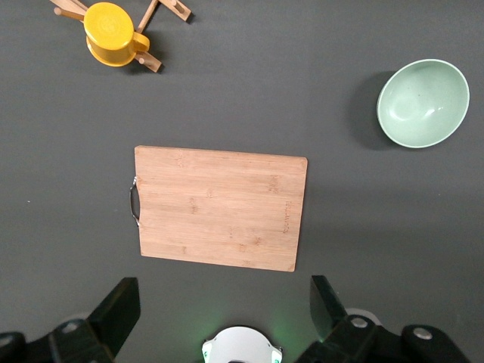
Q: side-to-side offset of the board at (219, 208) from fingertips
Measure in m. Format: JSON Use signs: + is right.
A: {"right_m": -0.039}
